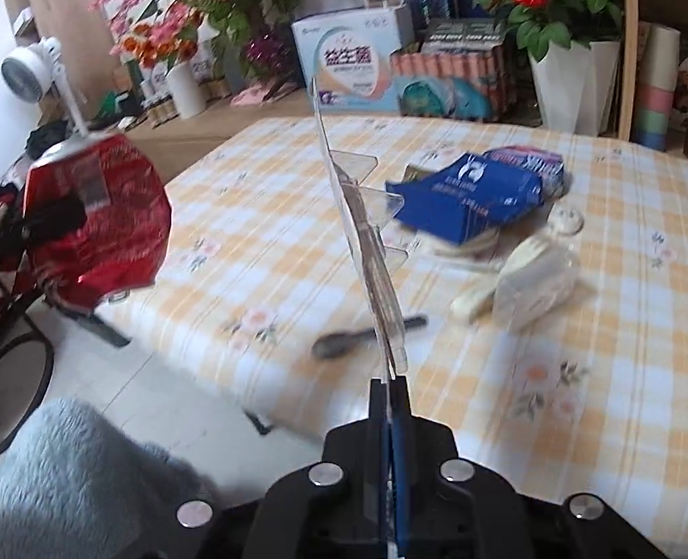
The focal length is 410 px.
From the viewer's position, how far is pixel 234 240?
538 mm

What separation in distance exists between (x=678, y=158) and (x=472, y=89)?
38.3 centimetres

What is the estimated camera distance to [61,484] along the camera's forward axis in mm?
313

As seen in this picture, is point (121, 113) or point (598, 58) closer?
point (598, 58)

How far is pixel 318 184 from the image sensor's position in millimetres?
603

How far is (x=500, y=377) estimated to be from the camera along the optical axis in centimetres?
30.4

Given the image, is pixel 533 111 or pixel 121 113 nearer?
pixel 533 111

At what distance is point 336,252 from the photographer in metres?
0.469

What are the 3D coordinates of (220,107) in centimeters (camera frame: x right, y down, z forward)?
(-43.4, -58.6, 129.3)

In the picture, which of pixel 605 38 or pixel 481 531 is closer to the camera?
pixel 481 531

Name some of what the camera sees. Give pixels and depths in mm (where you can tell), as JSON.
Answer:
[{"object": "white wrapper", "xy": [538, 280], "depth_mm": 325}, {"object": "blue packet", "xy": [464, 193]}, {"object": "checked table", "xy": [686, 330], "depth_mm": 280}, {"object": "dark spoon", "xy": [363, 337], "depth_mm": 365}, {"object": "flat clear plastic package", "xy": [363, 250]}, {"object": "can", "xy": [101, 223], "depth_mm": 217}]

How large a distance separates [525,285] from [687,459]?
0.199 meters

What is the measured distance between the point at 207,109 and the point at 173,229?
0.919 m

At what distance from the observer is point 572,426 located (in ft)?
0.841

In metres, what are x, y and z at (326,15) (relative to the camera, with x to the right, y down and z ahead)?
(-0.056, -0.624, 0.836)

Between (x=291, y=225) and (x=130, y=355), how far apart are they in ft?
2.993

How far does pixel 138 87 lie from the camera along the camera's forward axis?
163.1 centimetres

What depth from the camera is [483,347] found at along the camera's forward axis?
12.98 inches
